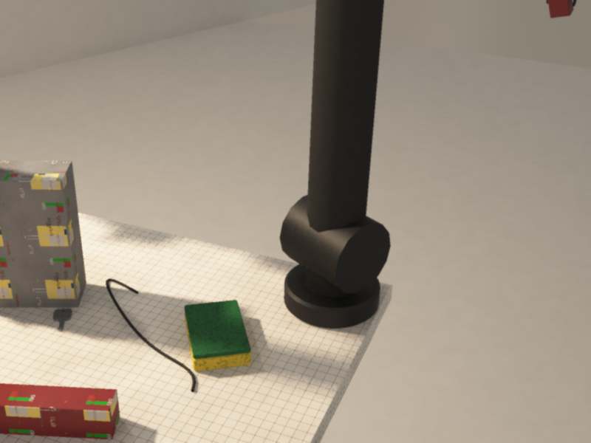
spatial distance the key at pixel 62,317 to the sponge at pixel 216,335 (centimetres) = 23.0
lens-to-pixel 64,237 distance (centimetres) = 109.8
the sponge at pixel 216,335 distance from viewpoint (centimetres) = 106.6
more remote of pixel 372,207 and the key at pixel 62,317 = pixel 372,207
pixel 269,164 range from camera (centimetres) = 367.1
